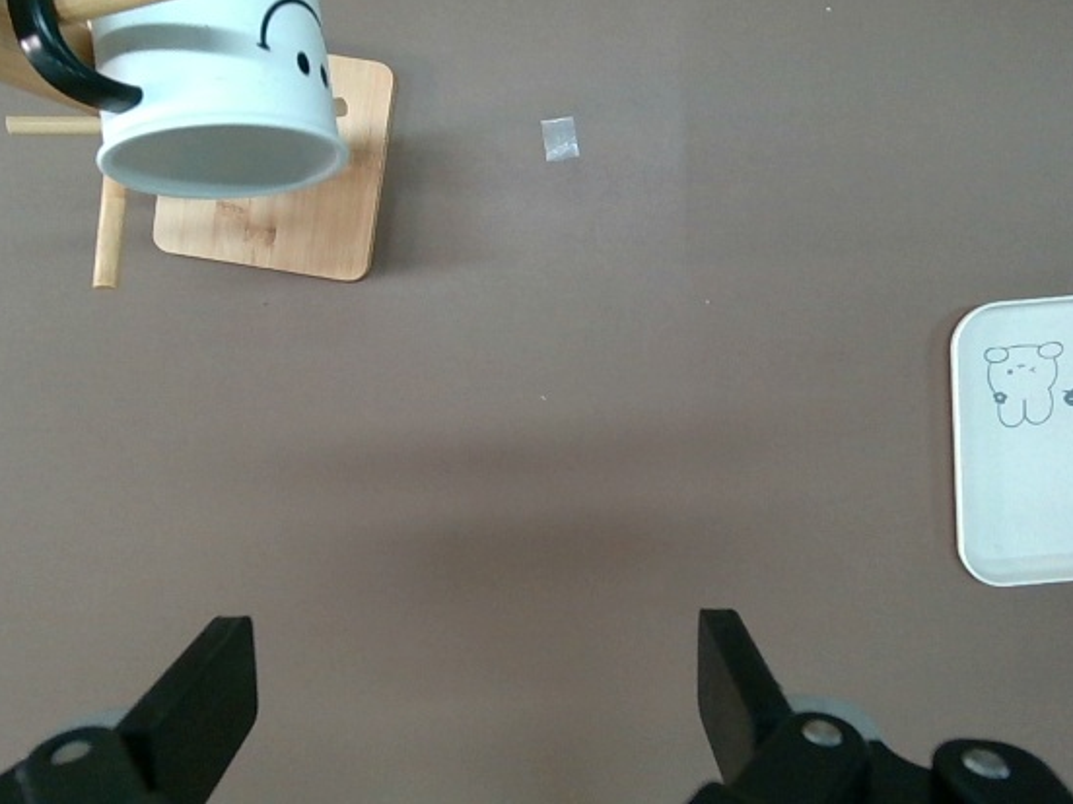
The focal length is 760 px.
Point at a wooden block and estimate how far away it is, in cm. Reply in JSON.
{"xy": [317, 230], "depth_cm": 55.4}
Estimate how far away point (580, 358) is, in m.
0.57
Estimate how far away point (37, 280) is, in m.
0.56
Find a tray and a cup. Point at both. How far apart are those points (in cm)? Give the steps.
Tray: pixel (1048, 371), depth ~ 56.1 cm
Cup: pixel (208, 94), depth ~ 26.8 cm
Difference in the image plane ~ 51.6 cm
Depth difference = 56.1 - 26.8 = 29.3 cm
Straight-line distance = sqrt(difference in the image plane**2 + depth difference**2) = sqrt(51.6**2 + 29.3**2) = 59.3 cm
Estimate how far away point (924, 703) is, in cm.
58.5
